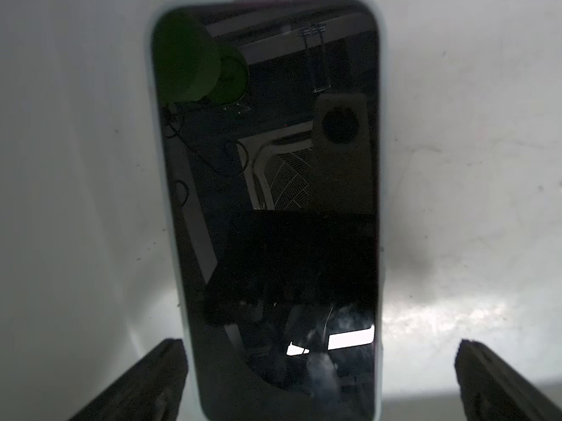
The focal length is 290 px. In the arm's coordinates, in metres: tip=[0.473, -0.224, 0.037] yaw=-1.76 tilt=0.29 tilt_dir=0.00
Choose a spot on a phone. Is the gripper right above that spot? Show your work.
Phone: at (268, 69)
Spot straight below the gripper: (324, 325)
Offset right in the image ≈ -0.018 m
Offset up in the image ≈ 0.088 m
Image right, in the arm's axes = (cos(yaw), sin(yaw)) = (cos(-1.76), sin(-1.76)) = (-0.188, -0.982)
Image up, in the arm's axes = (-sin(yaw), cos(yaw)) = (0.982, -0.188)
Move = offset right · image right + offset up · image up = -0.018 · (-0.188, -0.982) + 0.088 · (0.982, -0.188) = (0.090, 0.001) m
New position = tip + move = (0.473, -0.224) + (0.090, 0.001) = (0.563, -0.223) m
Length of the move = √(0.090² + 0.001²) = 0.090 m
Lined up (within 0.02 m)? 0.090 ≥ 0.02, so no
